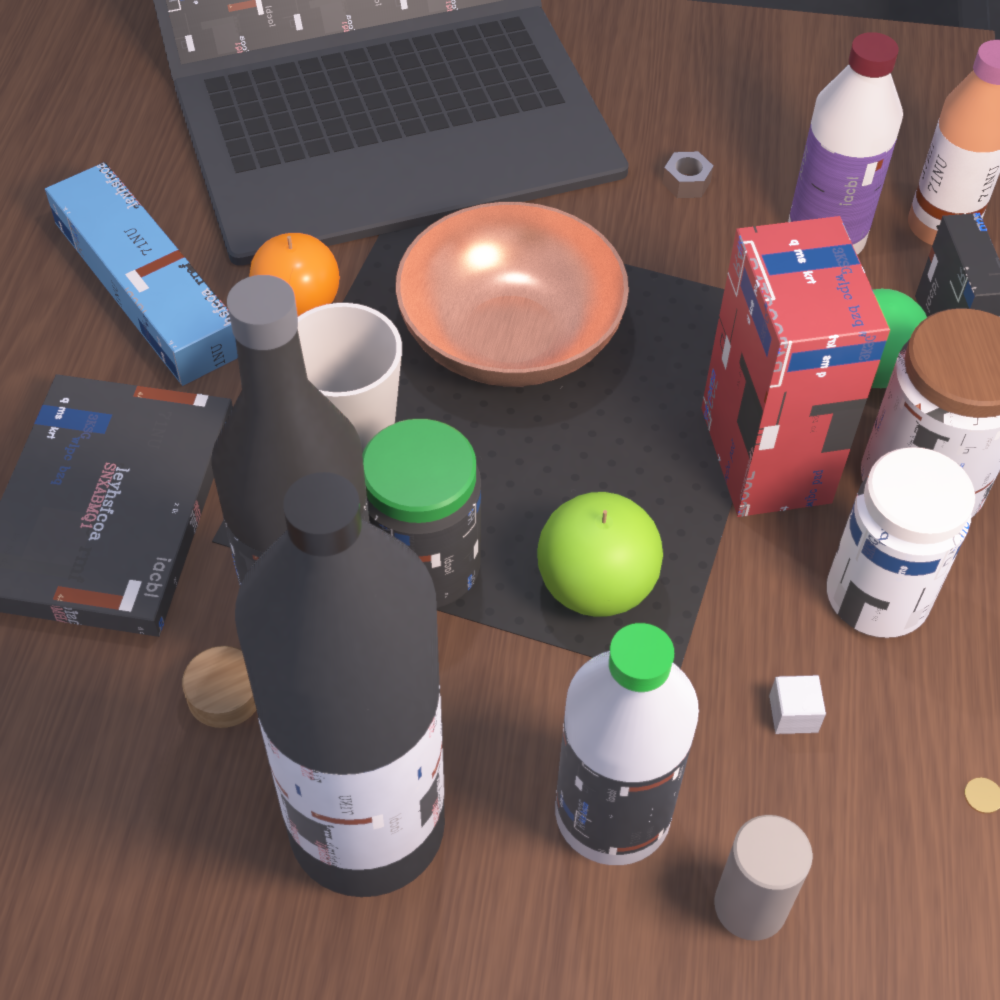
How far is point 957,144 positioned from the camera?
3.436ft

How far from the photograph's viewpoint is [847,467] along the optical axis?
1002 mm

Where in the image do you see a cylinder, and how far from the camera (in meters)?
(762, 877), 0.757 meters

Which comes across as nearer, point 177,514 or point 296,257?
point 177,514

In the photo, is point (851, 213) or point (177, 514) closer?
point (177, 514)

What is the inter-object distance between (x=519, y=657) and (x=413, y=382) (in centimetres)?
22.5

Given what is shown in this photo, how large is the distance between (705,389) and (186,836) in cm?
43.8

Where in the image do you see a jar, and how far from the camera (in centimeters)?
[428, 499], 84.8 centimeters

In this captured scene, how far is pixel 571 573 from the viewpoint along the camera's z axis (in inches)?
34.87

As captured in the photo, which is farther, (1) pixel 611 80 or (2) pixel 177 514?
(1) pixel 611 80

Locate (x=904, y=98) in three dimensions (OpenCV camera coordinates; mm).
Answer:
(324, -322, 1217)

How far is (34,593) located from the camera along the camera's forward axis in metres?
0.91

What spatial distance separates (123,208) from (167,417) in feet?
0.61

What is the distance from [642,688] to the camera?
71.1 centimetres

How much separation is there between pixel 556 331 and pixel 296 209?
0.22 metres

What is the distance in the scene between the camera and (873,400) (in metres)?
1.04

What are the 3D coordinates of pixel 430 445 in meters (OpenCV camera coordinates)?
(-0.040, -0.031, 0.870)

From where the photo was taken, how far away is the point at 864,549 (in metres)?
0.87

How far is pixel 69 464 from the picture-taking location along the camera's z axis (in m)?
0.97
